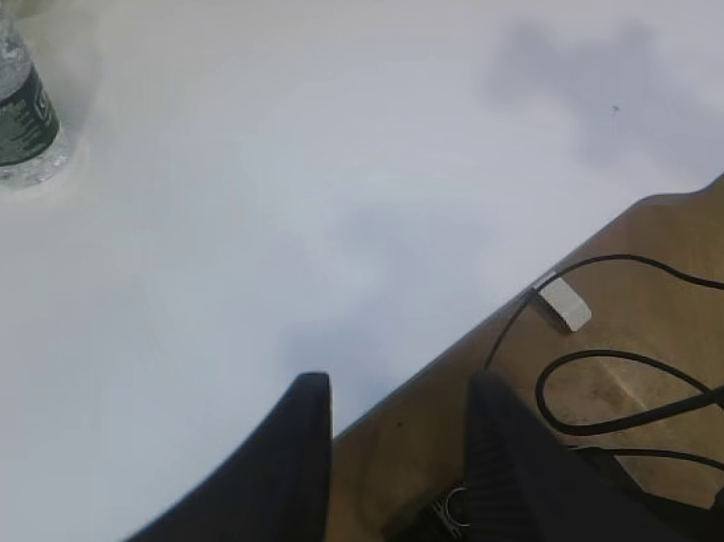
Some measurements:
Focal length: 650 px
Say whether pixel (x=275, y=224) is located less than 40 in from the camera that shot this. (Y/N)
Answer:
Y
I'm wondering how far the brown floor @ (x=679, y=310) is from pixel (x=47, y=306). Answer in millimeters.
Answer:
1292 mm
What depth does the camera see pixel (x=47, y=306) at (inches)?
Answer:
16.3 in
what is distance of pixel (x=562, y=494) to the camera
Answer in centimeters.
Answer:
7.9 cm
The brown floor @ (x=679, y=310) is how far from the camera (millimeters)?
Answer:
1370 mm
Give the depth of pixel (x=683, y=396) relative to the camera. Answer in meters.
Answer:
1.291 m
